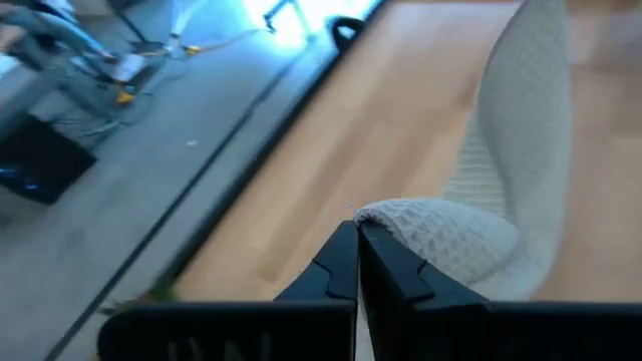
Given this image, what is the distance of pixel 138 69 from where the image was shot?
284.2 cm

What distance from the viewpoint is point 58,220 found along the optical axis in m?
2.134

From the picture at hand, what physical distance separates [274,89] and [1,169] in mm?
1822

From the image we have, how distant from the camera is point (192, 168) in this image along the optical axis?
1974 millimetres

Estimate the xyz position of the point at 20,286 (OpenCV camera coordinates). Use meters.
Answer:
(-1.781, 0.603, 1.890)

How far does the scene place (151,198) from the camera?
1947mm

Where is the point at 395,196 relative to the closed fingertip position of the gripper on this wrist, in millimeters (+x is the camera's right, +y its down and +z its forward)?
(86, -2, 328)

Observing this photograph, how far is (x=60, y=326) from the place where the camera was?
5.332ft

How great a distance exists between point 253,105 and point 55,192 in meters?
1.590

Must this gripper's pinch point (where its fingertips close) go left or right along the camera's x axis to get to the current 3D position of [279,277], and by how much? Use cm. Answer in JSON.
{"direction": "left", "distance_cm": 6.9}

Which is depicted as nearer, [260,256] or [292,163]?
[260,256]

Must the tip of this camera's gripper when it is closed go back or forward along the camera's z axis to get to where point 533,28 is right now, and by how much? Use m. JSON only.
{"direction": "forward", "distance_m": 0.104}

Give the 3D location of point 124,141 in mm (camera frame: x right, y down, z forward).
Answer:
(-1492, -313, 2417)

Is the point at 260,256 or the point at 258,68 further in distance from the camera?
the point at 258,68

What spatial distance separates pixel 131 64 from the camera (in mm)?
2820

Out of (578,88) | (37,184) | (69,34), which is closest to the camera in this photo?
(578,88)

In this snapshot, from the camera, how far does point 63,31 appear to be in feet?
8.470

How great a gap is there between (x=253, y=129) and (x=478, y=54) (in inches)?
64.20

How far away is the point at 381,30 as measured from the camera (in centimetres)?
66.4

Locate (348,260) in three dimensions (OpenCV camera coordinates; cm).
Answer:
(0.6, 1.8, 7.5)

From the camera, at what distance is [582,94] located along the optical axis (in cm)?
42.7

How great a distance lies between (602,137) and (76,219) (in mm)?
2583

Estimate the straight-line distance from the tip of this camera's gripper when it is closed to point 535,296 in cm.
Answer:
30.3

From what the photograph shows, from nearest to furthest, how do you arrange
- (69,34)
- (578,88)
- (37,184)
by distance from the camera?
(578,88) → (37,184) → (69,34)

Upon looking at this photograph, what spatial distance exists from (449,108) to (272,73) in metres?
1.973

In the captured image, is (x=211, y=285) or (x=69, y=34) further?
(x=69, y=34)

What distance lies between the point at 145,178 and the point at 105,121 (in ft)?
3.224
